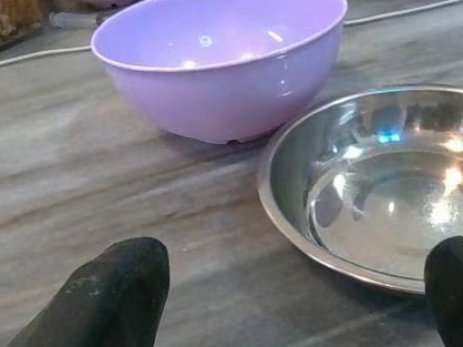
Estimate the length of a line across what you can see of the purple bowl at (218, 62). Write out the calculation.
Real size ≈ 11.4 cm
Opposite edges: (109, 74), (338, 49)
Size in pixels = √((338 − 109)² + (74 − 49)²) = 230 px
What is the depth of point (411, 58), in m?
0.323
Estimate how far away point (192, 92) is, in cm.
20.7
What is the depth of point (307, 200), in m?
0.206
